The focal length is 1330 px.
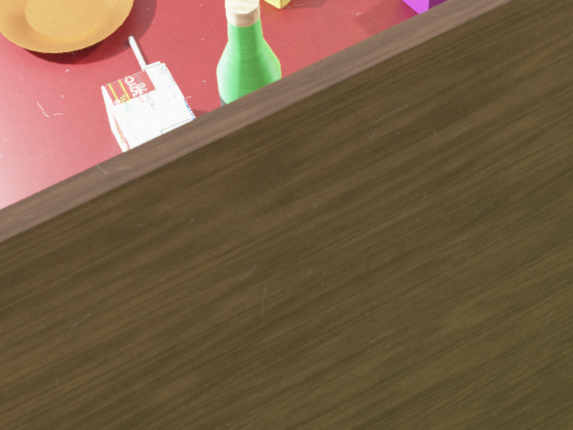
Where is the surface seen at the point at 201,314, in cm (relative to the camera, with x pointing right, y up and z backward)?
(-5.6, -6.6, -88.0)

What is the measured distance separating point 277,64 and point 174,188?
0.504 metres

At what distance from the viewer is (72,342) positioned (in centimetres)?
82.4

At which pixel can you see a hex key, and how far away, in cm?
[140,55], 144.4 cm

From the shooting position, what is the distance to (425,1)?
1.442 metres

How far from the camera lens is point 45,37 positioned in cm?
146.2

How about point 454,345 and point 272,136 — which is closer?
point 272,136

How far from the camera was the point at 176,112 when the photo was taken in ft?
4.309

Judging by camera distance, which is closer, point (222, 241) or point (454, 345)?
point (222, 241)

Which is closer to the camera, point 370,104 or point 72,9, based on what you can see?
point 370,104

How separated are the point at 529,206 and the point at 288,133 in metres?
0.303

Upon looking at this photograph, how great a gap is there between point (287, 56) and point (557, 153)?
521 mm

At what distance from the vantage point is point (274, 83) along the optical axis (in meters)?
0.769

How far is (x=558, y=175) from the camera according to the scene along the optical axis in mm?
1004

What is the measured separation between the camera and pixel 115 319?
0.830 meters

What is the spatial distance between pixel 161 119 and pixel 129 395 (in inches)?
17.90

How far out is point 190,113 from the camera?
1.311 m

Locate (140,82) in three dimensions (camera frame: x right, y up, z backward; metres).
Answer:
(-0.147, 0.133, -1.337)
